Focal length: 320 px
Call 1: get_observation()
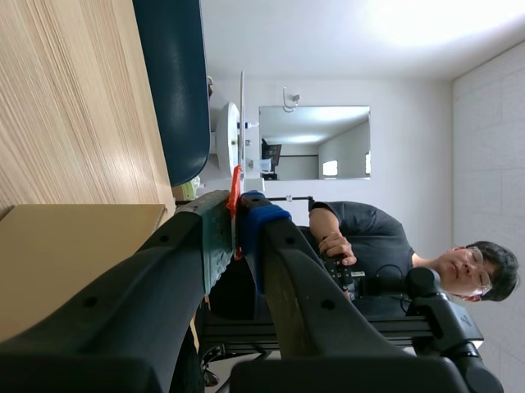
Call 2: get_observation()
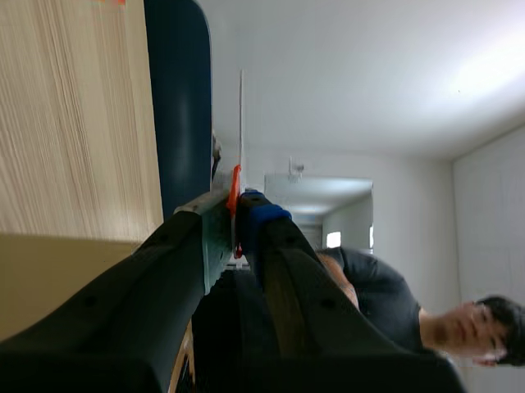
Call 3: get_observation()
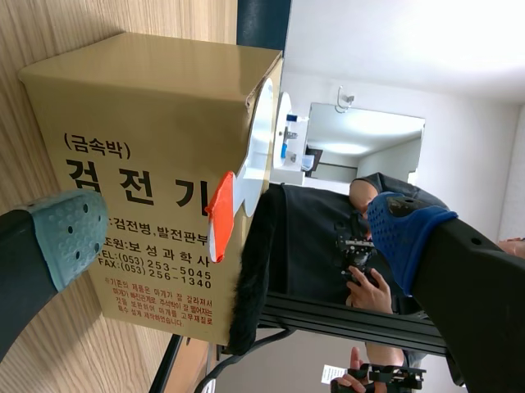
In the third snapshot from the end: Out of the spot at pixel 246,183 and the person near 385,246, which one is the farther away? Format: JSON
{"answer": "spot at pixel 246,183"}
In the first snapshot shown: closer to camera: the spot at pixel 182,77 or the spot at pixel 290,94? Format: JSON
{"answer": "spot at pixel 182,77"}
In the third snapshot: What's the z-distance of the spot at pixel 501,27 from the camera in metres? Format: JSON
{"answer_m": 1.64}
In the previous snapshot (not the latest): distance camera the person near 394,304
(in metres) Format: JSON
{"answer_m": 0.93}
